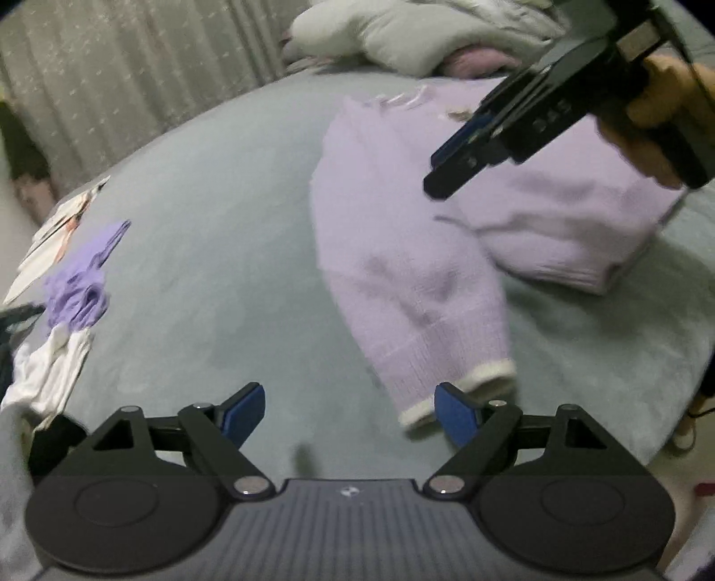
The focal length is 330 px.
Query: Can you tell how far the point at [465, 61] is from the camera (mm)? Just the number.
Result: 618
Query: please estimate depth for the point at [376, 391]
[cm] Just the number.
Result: 19.6
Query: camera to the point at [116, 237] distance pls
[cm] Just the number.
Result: 48.5
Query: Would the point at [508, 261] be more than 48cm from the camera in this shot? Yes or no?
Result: No
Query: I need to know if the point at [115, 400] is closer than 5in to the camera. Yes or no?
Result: No
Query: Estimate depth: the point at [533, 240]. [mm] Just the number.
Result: 230
